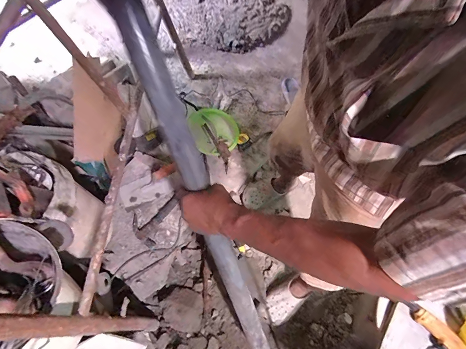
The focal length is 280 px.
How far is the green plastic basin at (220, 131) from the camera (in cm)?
133.0
